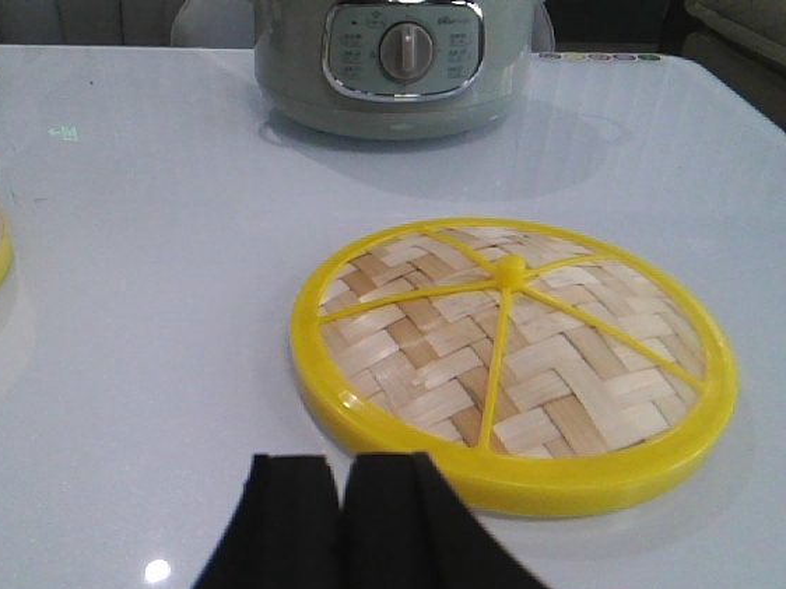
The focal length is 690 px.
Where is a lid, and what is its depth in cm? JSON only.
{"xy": [516, 350], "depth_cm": 31.4}
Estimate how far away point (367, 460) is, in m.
0.111
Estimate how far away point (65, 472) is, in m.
0.301
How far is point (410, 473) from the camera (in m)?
0.106
